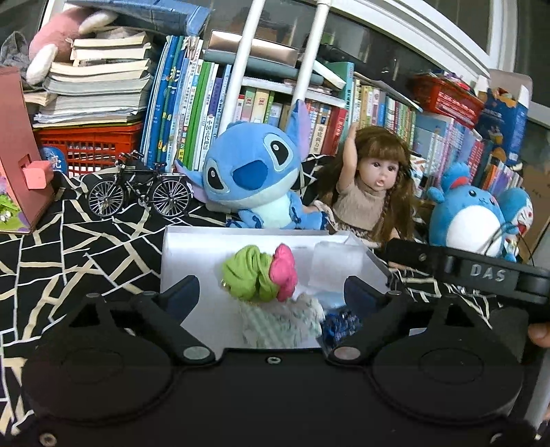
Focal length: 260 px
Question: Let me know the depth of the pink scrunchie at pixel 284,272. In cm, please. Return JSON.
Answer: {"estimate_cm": 25.1}

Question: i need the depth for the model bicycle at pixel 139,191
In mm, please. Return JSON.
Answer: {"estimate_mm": 381}

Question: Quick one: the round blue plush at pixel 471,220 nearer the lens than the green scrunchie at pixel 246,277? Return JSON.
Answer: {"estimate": false}

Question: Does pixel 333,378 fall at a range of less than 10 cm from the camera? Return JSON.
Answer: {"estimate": true}

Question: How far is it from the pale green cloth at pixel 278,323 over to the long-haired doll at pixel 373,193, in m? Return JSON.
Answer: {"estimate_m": 0.312}

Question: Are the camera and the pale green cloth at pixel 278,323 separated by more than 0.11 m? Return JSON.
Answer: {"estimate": true}

